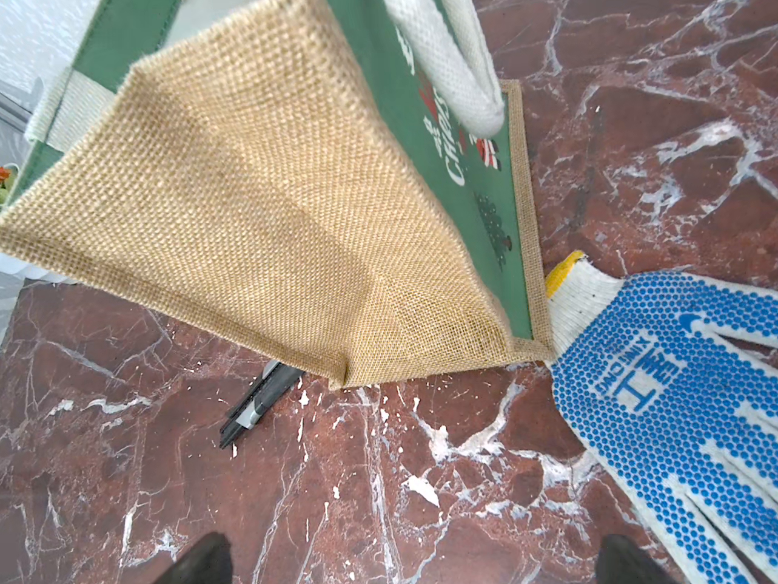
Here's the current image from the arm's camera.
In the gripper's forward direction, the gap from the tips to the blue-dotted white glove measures one hundred twenty-three millimetres.
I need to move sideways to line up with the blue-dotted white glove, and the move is one hundred seventy millimetres right.
